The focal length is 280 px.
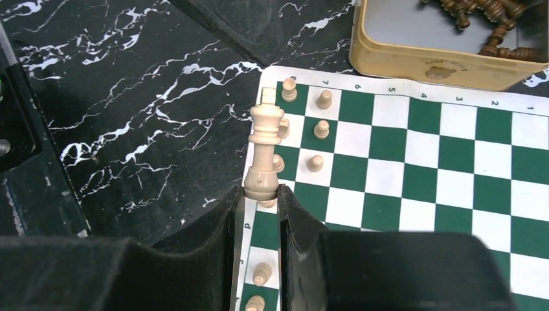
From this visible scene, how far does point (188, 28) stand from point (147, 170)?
180mm

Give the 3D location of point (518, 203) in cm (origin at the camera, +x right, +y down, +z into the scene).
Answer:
(24.9, 4.6, 28.3)

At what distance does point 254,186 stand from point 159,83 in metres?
0.26

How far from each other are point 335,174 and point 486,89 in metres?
0.19

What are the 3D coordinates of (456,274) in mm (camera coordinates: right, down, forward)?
(20, 13, 31)

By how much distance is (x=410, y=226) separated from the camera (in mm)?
285

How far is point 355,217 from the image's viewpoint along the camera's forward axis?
29.0 cm

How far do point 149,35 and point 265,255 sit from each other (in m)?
0.30

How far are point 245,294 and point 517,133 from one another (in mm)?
332

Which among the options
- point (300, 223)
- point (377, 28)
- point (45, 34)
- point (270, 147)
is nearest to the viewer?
point (300, 223)

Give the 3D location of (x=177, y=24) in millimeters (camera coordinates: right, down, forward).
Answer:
(-122, -167, 349)

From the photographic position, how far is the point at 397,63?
0.29 m

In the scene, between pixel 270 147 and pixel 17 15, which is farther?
pixel 17 15

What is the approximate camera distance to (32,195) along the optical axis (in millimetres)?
322

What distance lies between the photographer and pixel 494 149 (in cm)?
29.4

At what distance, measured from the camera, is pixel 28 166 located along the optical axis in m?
0.33

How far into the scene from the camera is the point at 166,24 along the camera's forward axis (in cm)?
34.9

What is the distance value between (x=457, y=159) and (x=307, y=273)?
31.1 centimetres

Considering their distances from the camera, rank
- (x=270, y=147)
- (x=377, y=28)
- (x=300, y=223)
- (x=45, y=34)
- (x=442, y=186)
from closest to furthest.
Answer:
(x=300, y=223)
(x=270, y=147)
(x=442, y=186)
(x=377, y=28)
(x=45, y=34)

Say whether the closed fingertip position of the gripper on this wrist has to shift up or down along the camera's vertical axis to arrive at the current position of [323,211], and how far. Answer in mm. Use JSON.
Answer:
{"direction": "down", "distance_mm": 38}

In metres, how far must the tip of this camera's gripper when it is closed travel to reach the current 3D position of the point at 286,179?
0.15

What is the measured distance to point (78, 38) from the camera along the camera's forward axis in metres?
0.35

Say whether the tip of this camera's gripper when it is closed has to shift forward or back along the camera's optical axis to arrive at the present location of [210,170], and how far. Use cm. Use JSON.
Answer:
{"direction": "forward", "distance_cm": 16.2}

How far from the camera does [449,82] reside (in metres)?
0.30

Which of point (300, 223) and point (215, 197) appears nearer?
point (300, 223)

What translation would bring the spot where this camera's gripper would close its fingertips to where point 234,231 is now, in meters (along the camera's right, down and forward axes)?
(-0.007, 0.010, -0.044)

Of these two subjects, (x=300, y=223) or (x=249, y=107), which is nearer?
(x=300, y=223)
